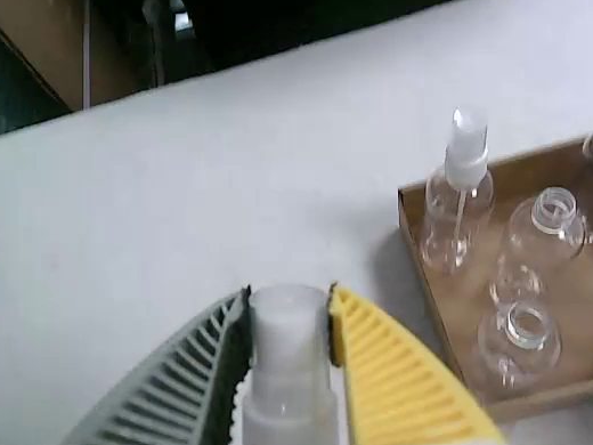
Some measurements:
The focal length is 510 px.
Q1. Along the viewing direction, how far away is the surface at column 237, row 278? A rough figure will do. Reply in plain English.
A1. 42 cm or so.

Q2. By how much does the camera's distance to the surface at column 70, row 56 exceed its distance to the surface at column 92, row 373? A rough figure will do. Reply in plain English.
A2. It's 104 cm deeper.

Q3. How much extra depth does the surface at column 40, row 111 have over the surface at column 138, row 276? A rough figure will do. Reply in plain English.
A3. About 82 cm further away.

